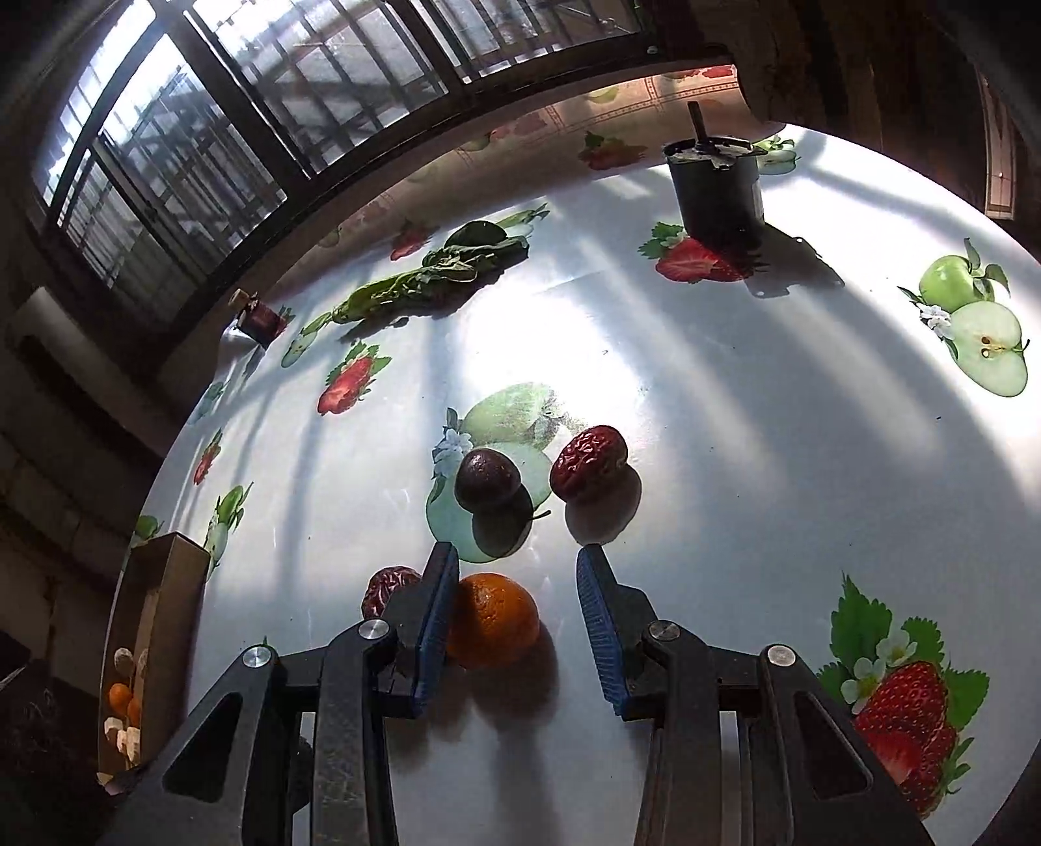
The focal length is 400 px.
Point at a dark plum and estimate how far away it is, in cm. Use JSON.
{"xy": [488, 478], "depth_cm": 15.1}
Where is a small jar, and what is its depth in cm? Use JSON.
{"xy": [261, 319], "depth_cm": 51.0}
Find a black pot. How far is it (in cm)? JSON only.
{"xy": [715, 188], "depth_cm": 17.2}
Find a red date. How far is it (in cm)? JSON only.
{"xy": [589, 462], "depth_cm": 13.6}
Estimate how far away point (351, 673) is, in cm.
6.3
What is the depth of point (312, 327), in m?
0.433
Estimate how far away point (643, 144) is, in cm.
34.3
